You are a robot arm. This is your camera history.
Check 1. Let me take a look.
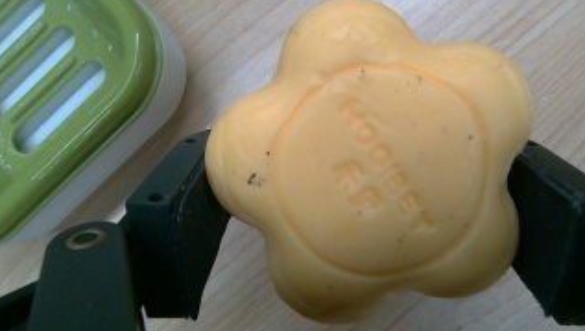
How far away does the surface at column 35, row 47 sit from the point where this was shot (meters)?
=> 0.149
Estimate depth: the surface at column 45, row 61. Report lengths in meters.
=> 0.150
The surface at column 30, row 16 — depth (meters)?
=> 0.150
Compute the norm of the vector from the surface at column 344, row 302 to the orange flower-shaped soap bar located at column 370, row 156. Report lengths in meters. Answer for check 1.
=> 0.023
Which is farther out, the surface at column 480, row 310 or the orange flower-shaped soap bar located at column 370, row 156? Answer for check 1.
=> surface at column 480, row 310
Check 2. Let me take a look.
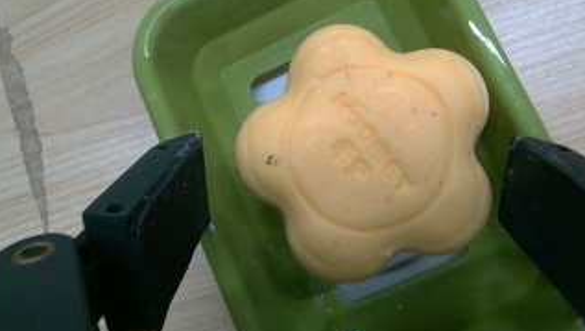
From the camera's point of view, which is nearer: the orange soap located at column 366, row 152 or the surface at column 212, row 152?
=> orange soap located at column 366, row 152
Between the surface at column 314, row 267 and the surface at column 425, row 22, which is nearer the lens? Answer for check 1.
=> surface at column 314, row 267
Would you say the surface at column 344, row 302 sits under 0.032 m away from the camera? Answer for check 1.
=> No.
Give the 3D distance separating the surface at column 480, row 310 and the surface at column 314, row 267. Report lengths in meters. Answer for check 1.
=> 0.098
